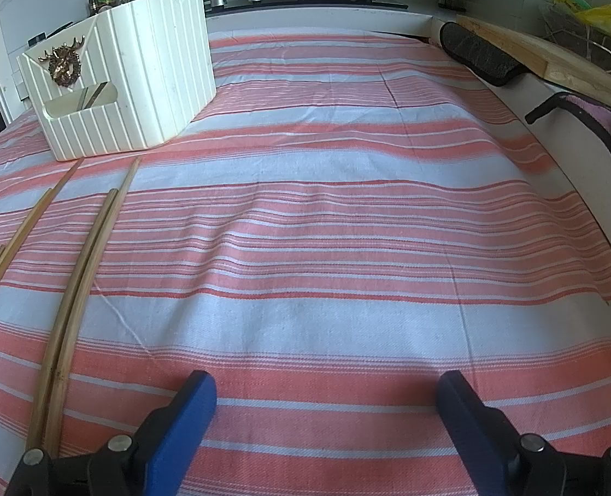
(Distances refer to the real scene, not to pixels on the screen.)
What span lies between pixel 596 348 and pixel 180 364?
7.09 inches

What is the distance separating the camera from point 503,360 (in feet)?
0.364

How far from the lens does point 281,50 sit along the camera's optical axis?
433 millimetres

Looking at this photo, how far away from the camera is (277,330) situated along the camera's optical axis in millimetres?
129

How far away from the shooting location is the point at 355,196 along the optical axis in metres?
0.183

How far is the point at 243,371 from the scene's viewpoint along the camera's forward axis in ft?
0.387

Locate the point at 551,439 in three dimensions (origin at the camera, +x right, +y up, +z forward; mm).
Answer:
(92, -69, 84)

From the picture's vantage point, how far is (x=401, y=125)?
0.776 ft

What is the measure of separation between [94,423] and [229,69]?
0.403 m

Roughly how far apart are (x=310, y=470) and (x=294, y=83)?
1.082ft

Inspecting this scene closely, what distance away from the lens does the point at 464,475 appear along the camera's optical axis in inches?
3.31

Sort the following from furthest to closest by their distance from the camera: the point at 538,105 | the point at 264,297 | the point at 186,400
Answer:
the point at 538,105
the point at 264,297
the point at 186,400

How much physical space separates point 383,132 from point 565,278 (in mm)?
158

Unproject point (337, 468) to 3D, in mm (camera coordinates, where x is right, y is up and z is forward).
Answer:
(10, -71, 92)

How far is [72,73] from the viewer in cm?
19.2

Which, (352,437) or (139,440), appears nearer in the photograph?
(139,440)

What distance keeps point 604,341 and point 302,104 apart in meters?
0.275

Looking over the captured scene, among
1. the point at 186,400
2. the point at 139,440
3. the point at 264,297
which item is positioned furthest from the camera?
the point at 264,297

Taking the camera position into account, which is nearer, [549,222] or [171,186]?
[549,222]

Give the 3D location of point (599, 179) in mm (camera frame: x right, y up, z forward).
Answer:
(176, 48, 142)

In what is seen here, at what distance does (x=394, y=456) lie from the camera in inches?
3.64

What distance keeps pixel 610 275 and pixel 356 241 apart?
0.468ft

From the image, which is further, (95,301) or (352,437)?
(95,301)
